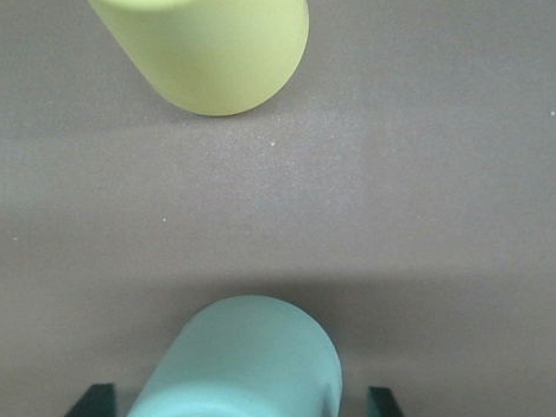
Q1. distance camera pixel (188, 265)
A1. From the lens, pixel (188, 265) is about 19.6 centimetres away.

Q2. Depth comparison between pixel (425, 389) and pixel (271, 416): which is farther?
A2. Looking at pixel (425, 389) and pixel (271, 416), the one further back is pixel (425, 389).

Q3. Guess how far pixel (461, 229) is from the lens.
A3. The image puts pixel (461, 229) at a depth of 18.6 centimetres.

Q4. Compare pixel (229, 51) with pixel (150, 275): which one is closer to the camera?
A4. Between pixel (229, 51) and pixel (150, 275), the one that comes first in depth is pixel (229, 51).

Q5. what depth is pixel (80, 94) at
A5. Pixel (80, 94) lies at roughly 20.2 centimetres from the camera.

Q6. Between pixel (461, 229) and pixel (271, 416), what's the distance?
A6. The vector from pixel (461, 229) to pixel (271, 416) has a length of 11.6 centimetres.

